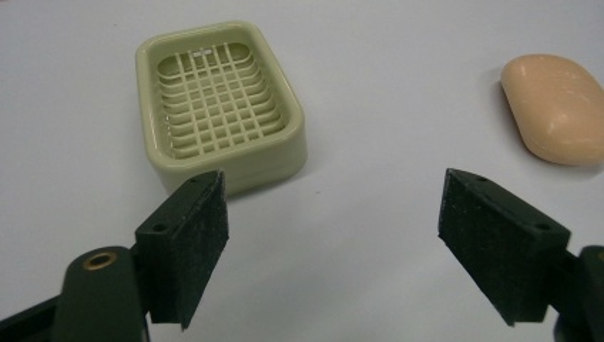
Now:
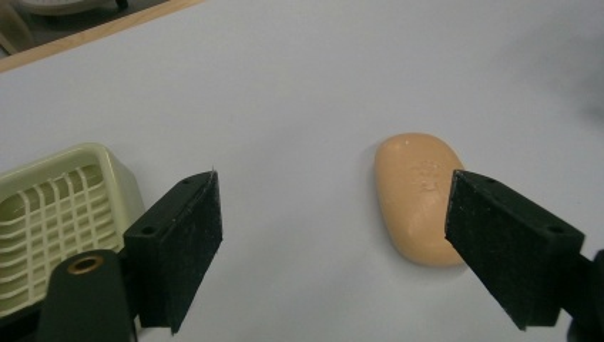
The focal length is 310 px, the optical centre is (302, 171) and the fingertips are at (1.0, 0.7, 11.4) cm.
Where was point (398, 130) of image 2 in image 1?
[520, 52]
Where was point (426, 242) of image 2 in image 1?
[564, 140]
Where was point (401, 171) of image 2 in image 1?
[536, 79]
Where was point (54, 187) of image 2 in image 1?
[203, 56]
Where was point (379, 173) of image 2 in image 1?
[510, 83]
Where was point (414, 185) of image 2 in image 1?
[554, 89]
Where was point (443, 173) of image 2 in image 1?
[582, 83]
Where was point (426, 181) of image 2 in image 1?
[566, 87]
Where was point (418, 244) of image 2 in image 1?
[556, 139]
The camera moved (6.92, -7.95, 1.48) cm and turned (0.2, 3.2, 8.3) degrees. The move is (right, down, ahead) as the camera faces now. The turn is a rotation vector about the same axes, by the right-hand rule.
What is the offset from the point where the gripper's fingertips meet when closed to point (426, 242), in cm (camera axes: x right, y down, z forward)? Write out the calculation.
Same point in image 1: (564, 140)
Lens distortion: small
With the camera's turn undone = (564, 140) rotated by (-0.2, -3.2, -8.3) degrees = (529, 108)
Parallax in y = 108 - 242 = -134 px
Pixels from centre = 108 - 171 = -63 px
Depth = (focal length * move down - pixels from centre * move ahead) / parallax = (310 * (-7.95) - (-63) * 1.48) / (-134) = (-2464.5 - (-93.24)) / (-134) = -2371.26 / (-134) = 17.7 cm
Right of the camera = (x - centre x) * depth / focal length = (426 - 302) * 17.7 / 310 = 7.1 cm
Down from the camera = (y - centre y) * depth / focal length = (242 - 171) * 17.7 / 310 = 4.1 cm
Offset = (right, down, depth) - fingertips = (7.1, 4.1, 17.7) - (1.0, 0.7, 11.4) = (6.1, 3.4, 6.3) cm
Between the fingers? no
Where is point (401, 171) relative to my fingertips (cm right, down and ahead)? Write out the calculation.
Same point in image 1: (536, 79)
Lens distortion: small
With the camera's turn undone = (536, 79) rotated by (-0.2, -3.2, -8.3) degrees = (495, 53)
Parallax in y = 53 - 171 = -118 px
Pixels from centre = 53 - 171 = -118 px
Depth = (focal length * move down - pixels from centre * move ahead) / parallax = (310 * (-7.95) - (-118) * 1.48) / (-118) = (-2464.5 - (-174.64)) / (-118) = -2289.86 / (-118) = 19.4 cm
Right of the camera = (x - centre x) * depth / focal length = (401 - 302) * 19.4 / 310 = 6.2 cm
Down from the camera = (y - centre y) * depth / focal length = (171 - 171) * 19.4 / 310 = 0.0 cm
Offset = (right, down, depth) - fingertips = (6.2, 0.0, 19.4) - (1.0, 0.7, 11.4) = (5.2, -0.7, 8.0) cm
Between the fingers? no
